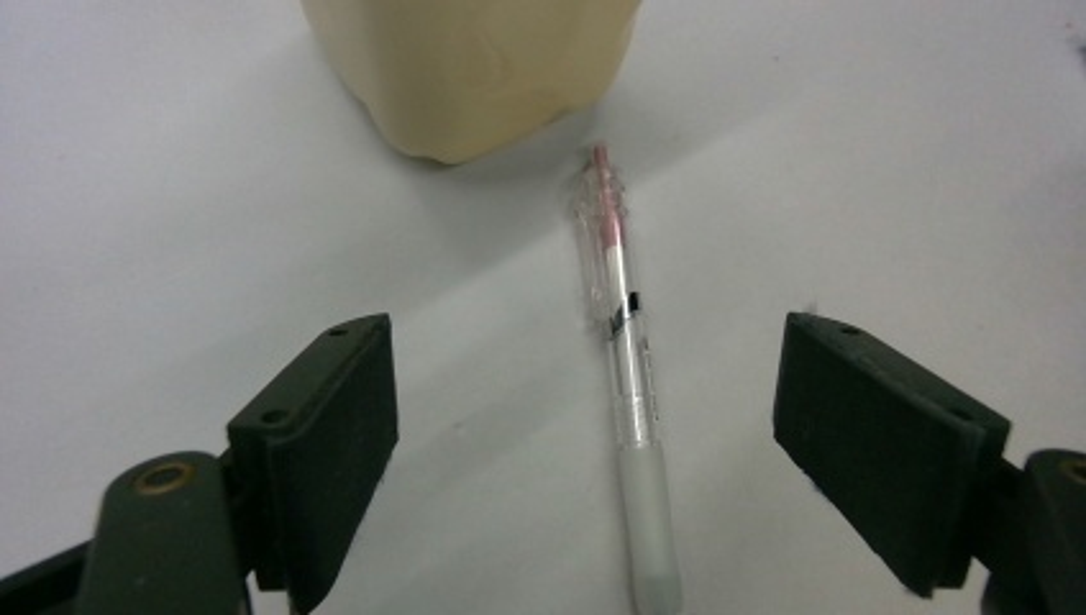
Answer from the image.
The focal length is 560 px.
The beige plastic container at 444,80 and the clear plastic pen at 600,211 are seven centimetres apart.
